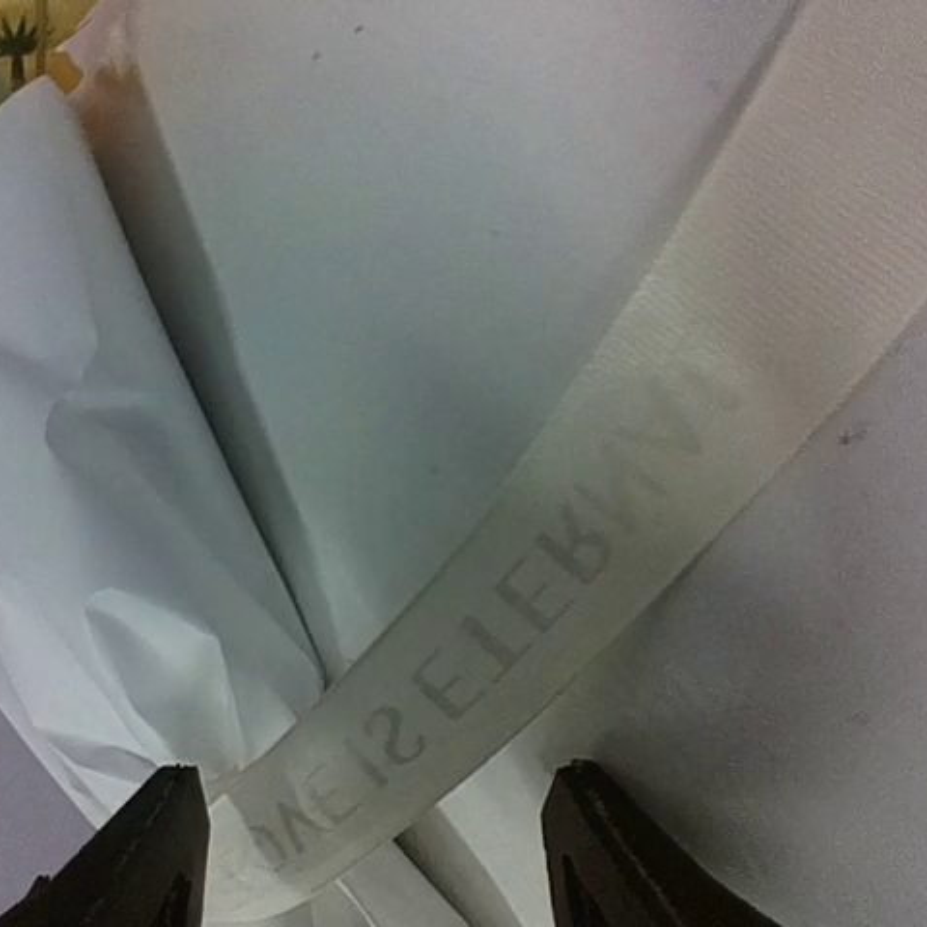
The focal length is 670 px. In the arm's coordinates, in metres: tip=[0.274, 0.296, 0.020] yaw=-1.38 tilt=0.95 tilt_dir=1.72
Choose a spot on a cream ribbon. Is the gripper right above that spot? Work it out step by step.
Cream ribbon: pixel (854, 182)
Where the gripper would land: (388, 797)
Offset right in the picture ≈ 0.035 m
Offset up in the picture ≈ 0.090 m
Picture right, in the arm's axes = (cos(yaw), sin(yaw)) = (cos(-1.38), sin(-1.38)) = (0.190, -0.982)
Picture up, in the arm's axes = (-sin(yaw), cos(yaw)) = (0.982, 0.190)
Move = offset right × picture right + offset up × picture up = 0.035 × (0.190, -0.982) + 0.090 × (0.982, 0.190) = (0.095, -0.017) m
Target = tip + move = (0.274, 0.296) + (0.095, -0.017) = (0.369, 0.279) m
Distance to move = √(0.095² + (-0.017)²) = 0.097 m
Lined up (within 0.02 m)? 0.097 ≥ 0.02, so no
